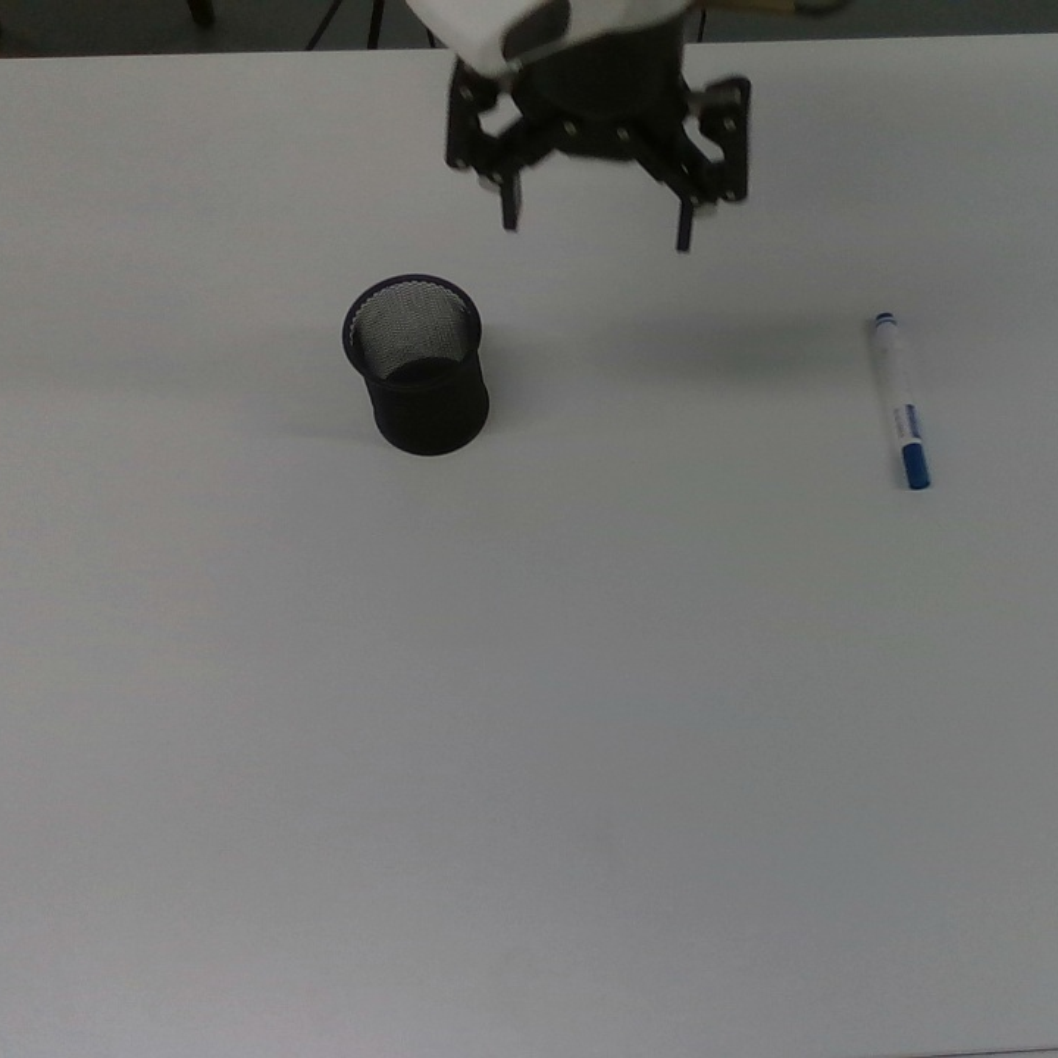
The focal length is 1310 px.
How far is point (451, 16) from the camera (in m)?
0.50
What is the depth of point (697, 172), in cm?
65.6
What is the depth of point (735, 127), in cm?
61.0
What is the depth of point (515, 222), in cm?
68.8
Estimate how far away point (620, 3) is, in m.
0.52
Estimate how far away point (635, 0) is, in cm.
52.1
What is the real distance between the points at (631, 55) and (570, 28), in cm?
4.1
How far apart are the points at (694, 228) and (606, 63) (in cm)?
13.9
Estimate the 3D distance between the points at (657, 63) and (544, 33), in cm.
7.0
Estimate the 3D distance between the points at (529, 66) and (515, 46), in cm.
6.7
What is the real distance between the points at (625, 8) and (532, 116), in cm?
11.0
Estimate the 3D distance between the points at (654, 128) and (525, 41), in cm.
11.8
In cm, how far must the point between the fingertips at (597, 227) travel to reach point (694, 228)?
5.5
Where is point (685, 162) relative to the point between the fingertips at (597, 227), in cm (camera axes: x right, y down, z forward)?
4.7, -2.4, -3.9
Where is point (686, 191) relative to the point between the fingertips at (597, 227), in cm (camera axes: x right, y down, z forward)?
4.7, -0.6, -4.8
